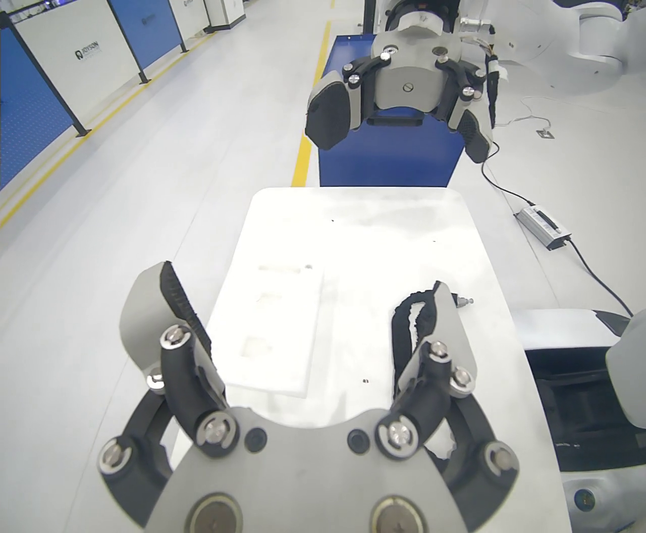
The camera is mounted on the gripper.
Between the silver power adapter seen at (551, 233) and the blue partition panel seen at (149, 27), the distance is 5.285 m.
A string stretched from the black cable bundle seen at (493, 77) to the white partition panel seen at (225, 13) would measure 6.741 m.
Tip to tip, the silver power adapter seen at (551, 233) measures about 0.289 m.
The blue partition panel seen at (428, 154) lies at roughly 0.670 m from the camera.
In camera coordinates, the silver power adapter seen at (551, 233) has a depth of 1.236 m.
